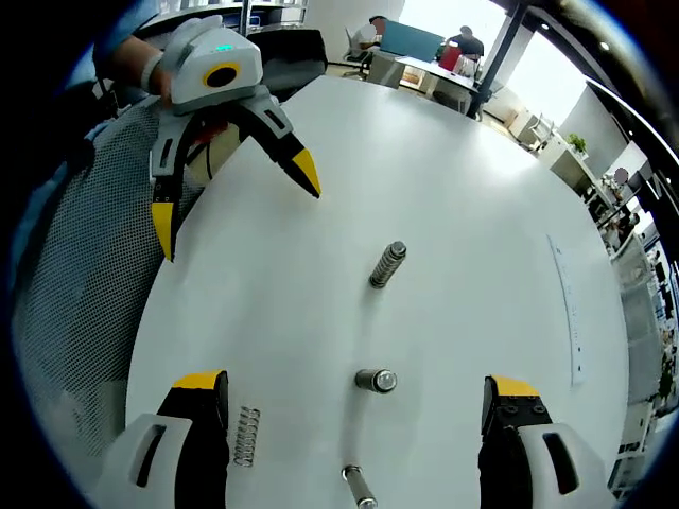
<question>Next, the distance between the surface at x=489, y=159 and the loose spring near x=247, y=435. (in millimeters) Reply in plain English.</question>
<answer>Best guess: 610 mm.</answer>
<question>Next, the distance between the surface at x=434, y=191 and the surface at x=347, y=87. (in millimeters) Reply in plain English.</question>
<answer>Best guess: 422 mm.</answer>
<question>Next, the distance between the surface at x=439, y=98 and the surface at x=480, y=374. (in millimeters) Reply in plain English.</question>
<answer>Best guess: 3064 mm.</answer>
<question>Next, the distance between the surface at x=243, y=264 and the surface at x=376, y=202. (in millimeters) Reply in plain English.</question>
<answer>Best guess: 163 mm.</answer>
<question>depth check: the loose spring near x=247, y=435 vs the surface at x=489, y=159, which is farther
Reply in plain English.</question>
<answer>That's the surface at x=489, y=159.</answer>
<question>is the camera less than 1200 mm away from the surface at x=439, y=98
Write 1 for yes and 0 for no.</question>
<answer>0</answer>
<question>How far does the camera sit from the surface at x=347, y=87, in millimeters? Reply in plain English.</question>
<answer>Somewhere near 451 mm.</answer>
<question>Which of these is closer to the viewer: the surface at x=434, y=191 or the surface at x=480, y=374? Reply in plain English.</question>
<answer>The surface at x=480, y=374 is closest.</answer>
